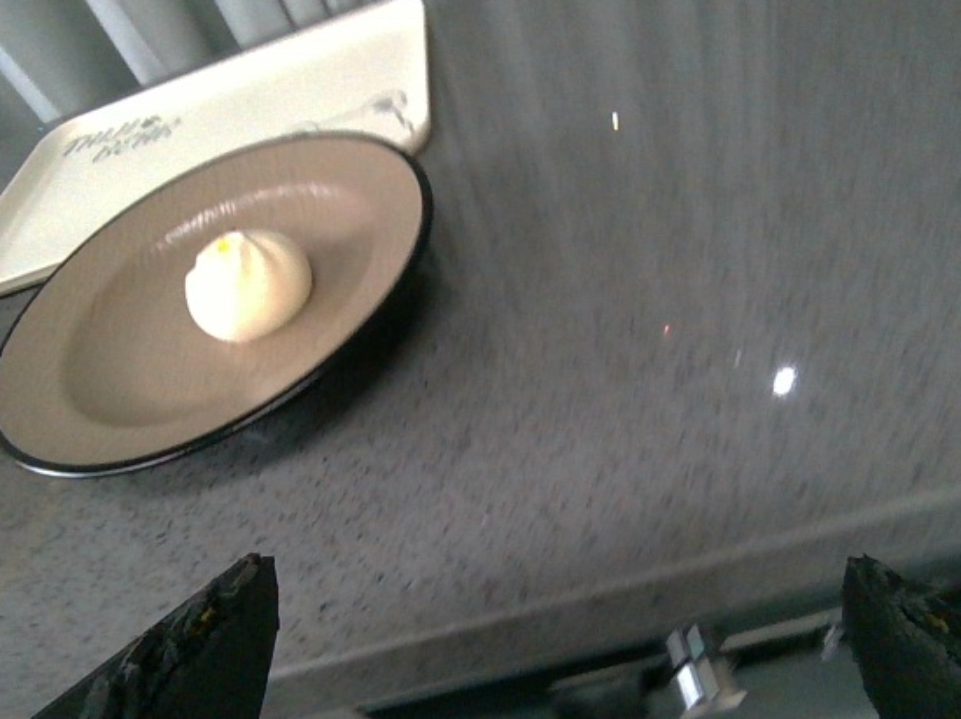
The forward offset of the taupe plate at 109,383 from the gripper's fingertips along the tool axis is 8.6 inches.
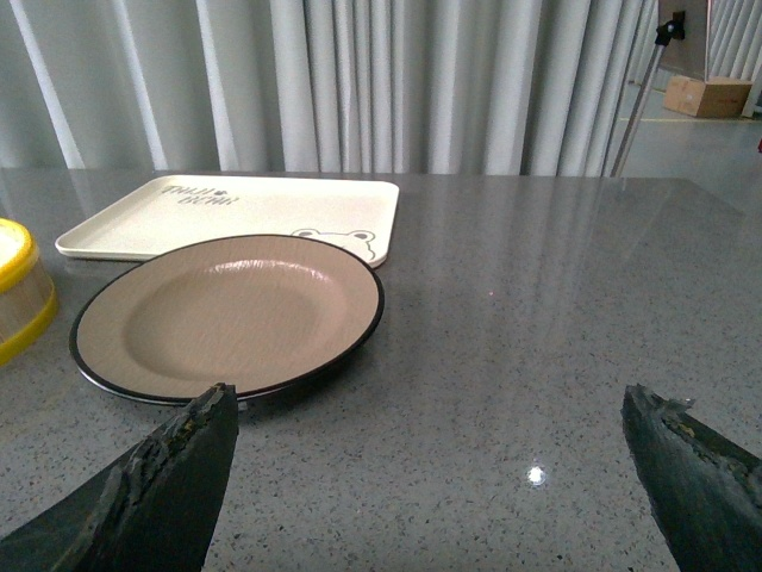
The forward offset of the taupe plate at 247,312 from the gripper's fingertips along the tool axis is 10.0 inches.
